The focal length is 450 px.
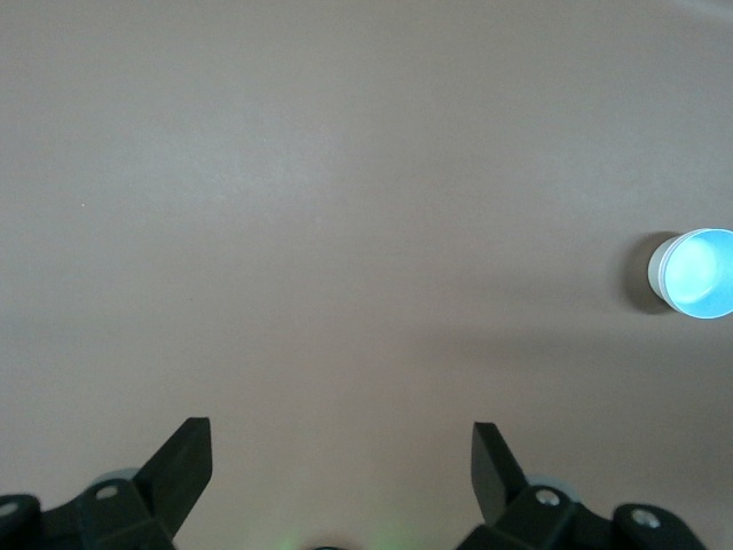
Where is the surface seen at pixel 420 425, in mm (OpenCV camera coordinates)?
(78, 224, 682)

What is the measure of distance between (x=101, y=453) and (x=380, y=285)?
0.522 metres

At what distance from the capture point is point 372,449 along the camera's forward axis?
2.264ft

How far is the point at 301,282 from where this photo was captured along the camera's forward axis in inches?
25.76

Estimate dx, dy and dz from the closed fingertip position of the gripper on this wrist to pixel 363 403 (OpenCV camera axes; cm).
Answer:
(0.0, 12.8, 51.5)

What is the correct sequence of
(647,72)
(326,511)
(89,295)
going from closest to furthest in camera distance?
1. (647,72)
2. (89,295)
3. (326,511)

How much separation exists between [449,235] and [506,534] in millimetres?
567

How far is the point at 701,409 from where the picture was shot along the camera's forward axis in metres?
0.668

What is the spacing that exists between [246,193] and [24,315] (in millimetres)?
395

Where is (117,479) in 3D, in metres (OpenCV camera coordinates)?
(-0.064, 0.051, 0.112)

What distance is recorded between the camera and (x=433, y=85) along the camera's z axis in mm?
611

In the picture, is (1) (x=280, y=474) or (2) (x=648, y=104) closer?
(2) (x=648, y=104)

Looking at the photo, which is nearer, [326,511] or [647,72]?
[647,72]

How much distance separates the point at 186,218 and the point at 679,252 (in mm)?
701

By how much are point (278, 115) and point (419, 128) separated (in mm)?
198

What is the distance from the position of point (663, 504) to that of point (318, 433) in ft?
1.810

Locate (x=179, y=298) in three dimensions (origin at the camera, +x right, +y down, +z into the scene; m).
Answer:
(-0.286, 0.028, 0.662)

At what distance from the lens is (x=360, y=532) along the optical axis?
711 mm

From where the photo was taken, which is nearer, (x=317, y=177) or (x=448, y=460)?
(x=317, y=177)

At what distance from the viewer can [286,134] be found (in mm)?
624

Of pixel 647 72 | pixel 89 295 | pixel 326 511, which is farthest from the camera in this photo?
pixel 326 511

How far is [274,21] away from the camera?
602 mm

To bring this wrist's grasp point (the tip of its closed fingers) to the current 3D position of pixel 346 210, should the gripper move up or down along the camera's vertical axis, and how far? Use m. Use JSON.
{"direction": "up", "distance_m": 0.162}

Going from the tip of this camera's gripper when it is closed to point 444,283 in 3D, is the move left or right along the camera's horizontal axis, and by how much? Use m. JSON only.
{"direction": "right", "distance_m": 0.120}

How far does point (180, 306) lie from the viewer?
0.664m

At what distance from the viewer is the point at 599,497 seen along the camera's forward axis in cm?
69.1

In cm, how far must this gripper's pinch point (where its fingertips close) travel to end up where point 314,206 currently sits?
50.7
